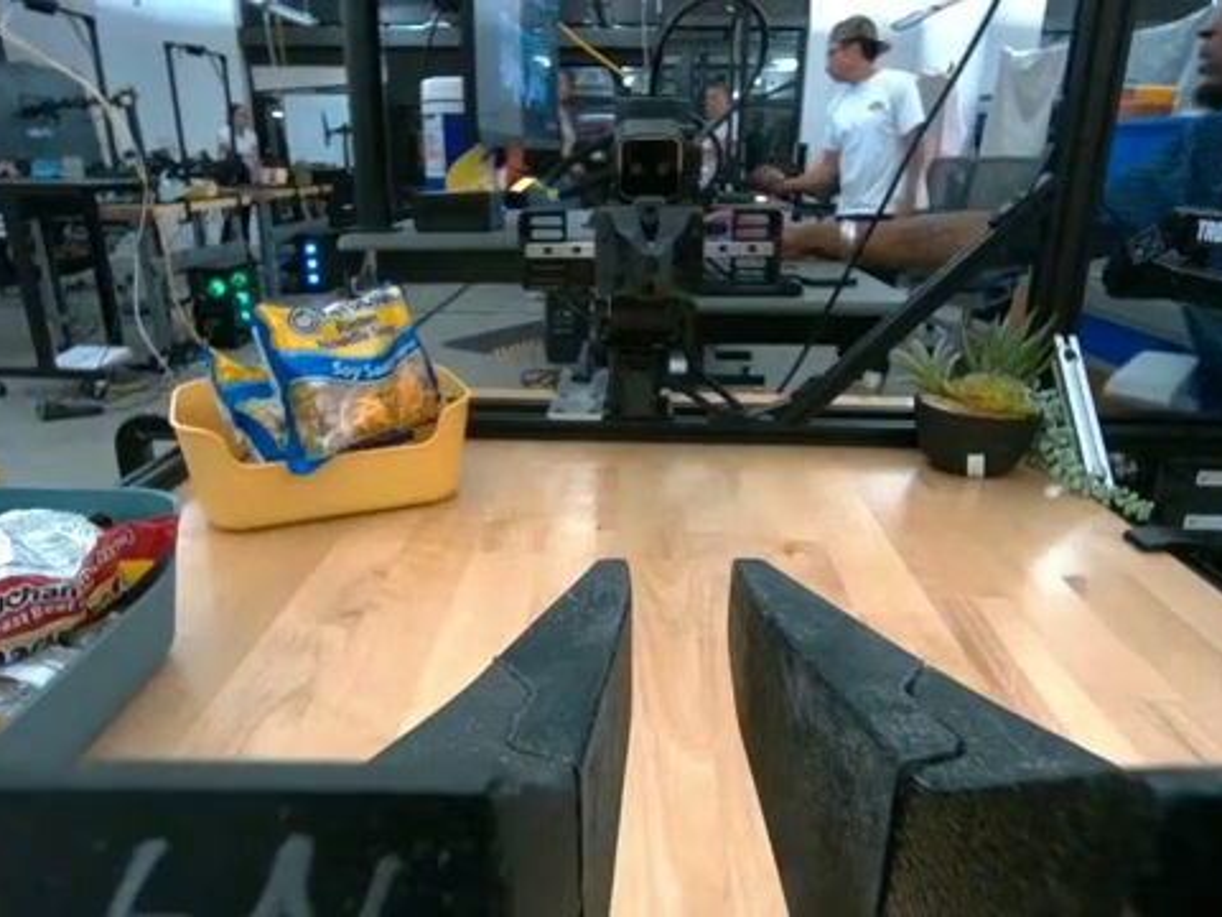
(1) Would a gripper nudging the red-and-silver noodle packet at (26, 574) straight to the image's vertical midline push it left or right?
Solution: Right
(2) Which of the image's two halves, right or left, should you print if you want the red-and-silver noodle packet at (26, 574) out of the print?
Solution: Right
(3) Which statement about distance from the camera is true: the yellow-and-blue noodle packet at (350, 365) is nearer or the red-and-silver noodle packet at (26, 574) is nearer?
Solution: The red-and-silver noodle packet is nearer
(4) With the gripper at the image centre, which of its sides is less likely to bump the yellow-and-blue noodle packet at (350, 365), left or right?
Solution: Right
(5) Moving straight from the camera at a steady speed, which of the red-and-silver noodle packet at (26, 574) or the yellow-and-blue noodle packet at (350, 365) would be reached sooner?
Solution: The red-and-silver noodle packet
